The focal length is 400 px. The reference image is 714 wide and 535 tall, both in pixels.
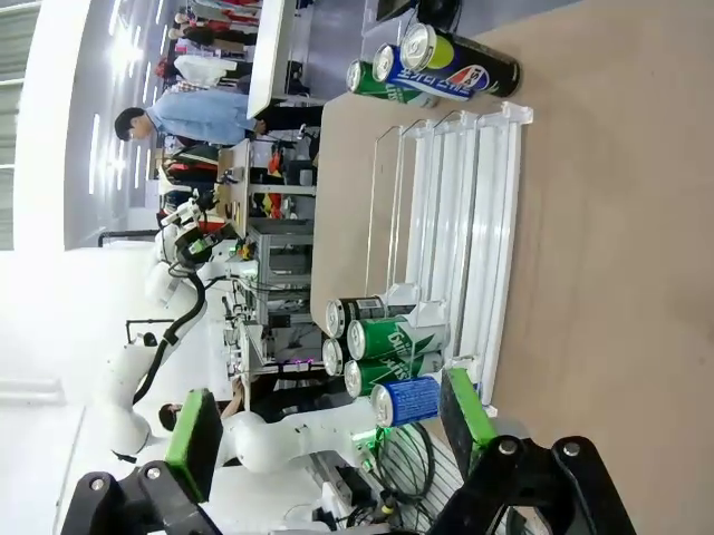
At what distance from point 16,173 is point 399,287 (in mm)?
4267

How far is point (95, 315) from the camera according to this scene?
343.2cm

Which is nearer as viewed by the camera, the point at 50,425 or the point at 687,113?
the point at 687,113

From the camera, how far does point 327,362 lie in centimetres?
61.0

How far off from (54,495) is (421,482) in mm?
3095

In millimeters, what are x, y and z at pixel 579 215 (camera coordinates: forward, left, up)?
(364, -221, 60)

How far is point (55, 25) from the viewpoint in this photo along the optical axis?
274.0 cm

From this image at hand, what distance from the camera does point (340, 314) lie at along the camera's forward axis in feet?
1.82

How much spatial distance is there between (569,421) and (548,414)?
1.19 inches

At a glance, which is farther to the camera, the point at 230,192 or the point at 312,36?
the point at 312,36

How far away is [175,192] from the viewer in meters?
3.50

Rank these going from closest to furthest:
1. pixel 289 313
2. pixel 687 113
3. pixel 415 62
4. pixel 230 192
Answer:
pixel 687 113, pixel 415 62, pixel 230 192, pixel 289 313

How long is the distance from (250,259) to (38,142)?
107.09 inches

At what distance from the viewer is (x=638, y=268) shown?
0.998ft

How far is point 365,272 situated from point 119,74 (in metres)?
5.46

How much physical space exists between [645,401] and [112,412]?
1.01m

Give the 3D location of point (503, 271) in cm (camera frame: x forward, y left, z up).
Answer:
(45.7, -17.0, 0.5)

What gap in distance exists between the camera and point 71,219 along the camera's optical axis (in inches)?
137.30

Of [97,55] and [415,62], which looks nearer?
[415,62]

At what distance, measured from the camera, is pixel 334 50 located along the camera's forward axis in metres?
3.23

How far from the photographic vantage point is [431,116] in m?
0.59

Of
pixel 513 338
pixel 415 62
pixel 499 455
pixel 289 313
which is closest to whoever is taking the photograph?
pixel 499 455

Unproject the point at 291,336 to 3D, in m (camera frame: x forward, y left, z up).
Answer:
(3.486, 0.581, -0.525)
